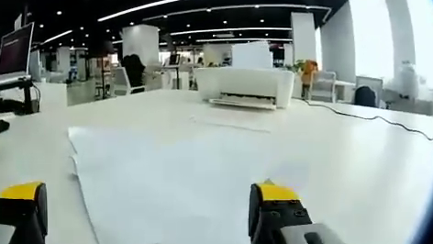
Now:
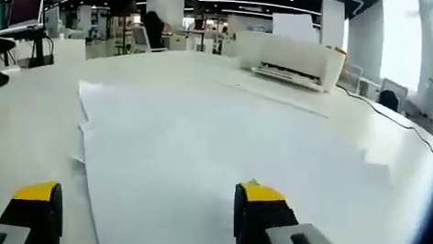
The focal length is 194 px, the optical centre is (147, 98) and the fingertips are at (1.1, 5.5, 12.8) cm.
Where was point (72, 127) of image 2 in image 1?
[67, 157]
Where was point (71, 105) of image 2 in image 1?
[62, 143]
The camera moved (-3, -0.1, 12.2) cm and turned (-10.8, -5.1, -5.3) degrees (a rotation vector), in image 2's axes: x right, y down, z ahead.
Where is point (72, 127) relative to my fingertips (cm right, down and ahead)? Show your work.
In image 1: (67, 157)
Lens distortion: too large to triangulate
Estimated depth ~ 21.5 cm
Right of the camera ~ -8.9 cm
Down from the camera ~ 3.3 cm
Offset = (right, down, depth) - fingertips = (-8.9, 3.3, 21.5) - (1.1, 5.5, 12.8) = (-10.0, -2.2, 8.7) cm
Between the fingers? no
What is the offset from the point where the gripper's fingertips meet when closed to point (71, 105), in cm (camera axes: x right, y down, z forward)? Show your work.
In image 1: (62, 143)
Lens distortion: too large to triangulate
Estimated depth ~ 27.6 cm
Right of the camera ~ -11.5 cm
Down from the camera ~ 0.9 cm
Offset = (right, down, depth) - fingertips = (-11.5, 0.9, 27.6) - (1.1, 5.5, 12.8) = (-12.6, -4.6, 14.8) cm
Between the fingers? no
